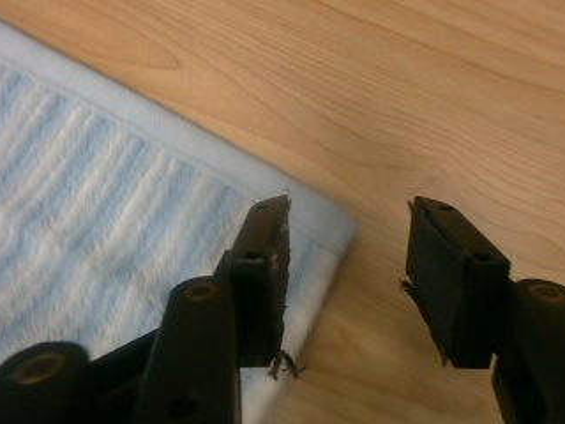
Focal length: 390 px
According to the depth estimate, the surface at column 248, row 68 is 150 mm from the camera.
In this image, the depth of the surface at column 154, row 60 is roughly 153 mm.
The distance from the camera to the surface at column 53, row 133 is 151 mm.
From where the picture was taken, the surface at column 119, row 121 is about 150 mm away.
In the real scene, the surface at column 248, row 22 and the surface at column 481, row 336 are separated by 138 mm, point to point.
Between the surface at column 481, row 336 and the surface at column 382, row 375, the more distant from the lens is the surface at column 382, row 375.
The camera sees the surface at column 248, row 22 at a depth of 153 mm.
